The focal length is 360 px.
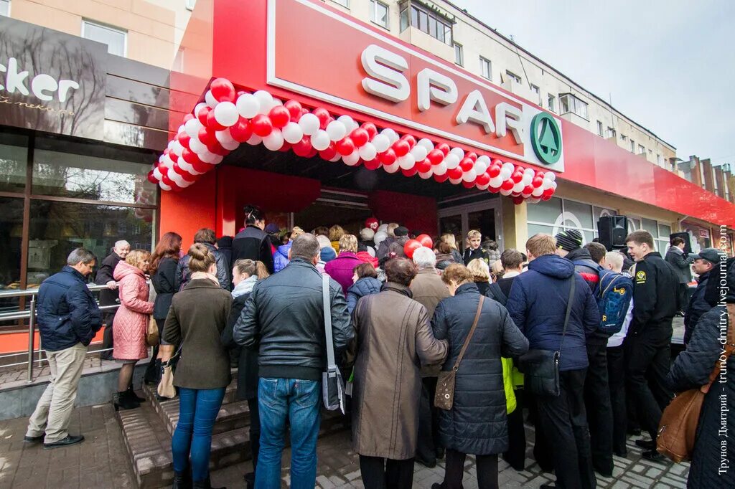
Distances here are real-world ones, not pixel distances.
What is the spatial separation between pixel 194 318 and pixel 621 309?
359 cm

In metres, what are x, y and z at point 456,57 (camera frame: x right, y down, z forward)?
(4.24, -8.90, 16.95)

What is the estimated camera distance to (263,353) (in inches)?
95.3

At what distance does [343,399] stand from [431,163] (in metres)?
3.96

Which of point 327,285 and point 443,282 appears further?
point 443,282

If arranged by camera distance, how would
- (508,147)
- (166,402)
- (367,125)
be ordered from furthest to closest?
1. (508,147)
2. (367,125)
3. (166,402)

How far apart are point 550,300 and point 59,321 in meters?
4.40

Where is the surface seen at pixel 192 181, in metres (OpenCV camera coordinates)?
(-2.67, -0.97, 5.45)

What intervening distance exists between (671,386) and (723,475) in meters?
0.46

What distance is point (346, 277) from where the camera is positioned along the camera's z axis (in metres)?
3.72

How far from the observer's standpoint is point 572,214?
978cm

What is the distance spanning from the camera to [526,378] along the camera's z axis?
2.87 metres

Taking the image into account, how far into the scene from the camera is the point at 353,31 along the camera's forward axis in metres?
5.02

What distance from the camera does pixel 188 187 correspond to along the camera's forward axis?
6.22m

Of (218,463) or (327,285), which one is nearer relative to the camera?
(327,285)

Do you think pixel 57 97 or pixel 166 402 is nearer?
pixel 166 402

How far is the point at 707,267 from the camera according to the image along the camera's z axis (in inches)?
136

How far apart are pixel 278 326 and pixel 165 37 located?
7.98 meters

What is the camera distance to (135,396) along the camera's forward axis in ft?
13.6

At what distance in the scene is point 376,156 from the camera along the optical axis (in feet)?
16.1

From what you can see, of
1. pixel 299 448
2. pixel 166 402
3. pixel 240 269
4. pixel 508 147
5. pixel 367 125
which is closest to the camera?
pixel 299 448

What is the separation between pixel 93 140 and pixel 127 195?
38.4 inches

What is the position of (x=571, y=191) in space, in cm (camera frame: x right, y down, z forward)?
(553, -145, 968)
